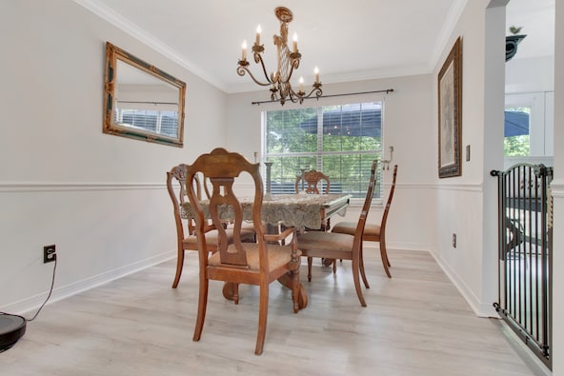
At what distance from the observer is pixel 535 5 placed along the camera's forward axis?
215cm

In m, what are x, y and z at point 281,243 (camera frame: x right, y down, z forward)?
(0.00, 0.59, 2.95)

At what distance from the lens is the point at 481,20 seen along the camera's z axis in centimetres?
181

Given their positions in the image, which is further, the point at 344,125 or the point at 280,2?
the point at 344,125

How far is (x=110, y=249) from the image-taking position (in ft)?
8.28

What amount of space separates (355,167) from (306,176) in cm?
89

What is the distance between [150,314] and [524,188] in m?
2.32

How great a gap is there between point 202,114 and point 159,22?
1.31m

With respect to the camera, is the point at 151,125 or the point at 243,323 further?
the point at 151,125

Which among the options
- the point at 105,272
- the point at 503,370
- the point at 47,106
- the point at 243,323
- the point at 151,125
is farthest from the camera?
the point at 151,125

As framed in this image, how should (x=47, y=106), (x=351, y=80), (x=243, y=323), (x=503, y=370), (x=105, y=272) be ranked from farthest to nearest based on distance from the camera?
(x=351, y=80), (x=105, y=272), (x=47, y=106), (x=243, y=323), (x=503, y=370)

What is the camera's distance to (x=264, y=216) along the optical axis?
1693 mm

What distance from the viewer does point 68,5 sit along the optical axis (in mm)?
2160

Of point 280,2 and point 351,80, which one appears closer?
point 280,2

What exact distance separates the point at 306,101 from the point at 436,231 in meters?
2.42

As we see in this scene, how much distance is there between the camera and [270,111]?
425cm

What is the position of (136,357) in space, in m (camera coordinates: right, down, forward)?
(-0.72, 0.84, 1.40)

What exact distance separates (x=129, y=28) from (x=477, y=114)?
3059mm

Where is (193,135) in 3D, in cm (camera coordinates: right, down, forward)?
(-114, -68, 364)

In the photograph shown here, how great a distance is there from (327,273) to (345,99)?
2399mm

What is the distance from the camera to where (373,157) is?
377cm

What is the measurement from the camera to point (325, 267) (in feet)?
9.31

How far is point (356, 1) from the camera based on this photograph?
2.25 metres
